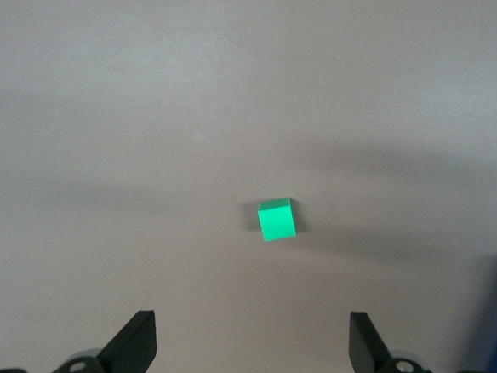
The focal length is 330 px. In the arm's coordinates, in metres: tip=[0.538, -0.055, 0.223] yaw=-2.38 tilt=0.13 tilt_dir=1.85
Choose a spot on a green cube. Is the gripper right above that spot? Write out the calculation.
Green cube: pixel (276, 216)
Where the gripper would land: (275, 228)
Gap right in the image ≈ 0.002 m
Gap up in the image ≈ 0.013 m
Image right, in the arm's axes = (cos(yaw), sin(yaw)) = (cos(-2.38), sin(-2.38)) = (-0.724, -0.690)
Image up, in the arm's axes = (-sin(yaw), cos(yaw)) = (0.690, -0.724)
Move = gap right × image right + gap up × image up = 0.002 × (-0.724, -0.690) + 0.013 × (0.690, -0.724) = (0.008, -0.011) m
New position = tip + move = (0.538, -0.055) + (0.008, -0.011) = (0.546, -0.066) m
Length of the move = √(0.008² + (-0.011)²) = 0.014 m
Lined up (within 0.02 m)? 0.014 < 0.02, so yes
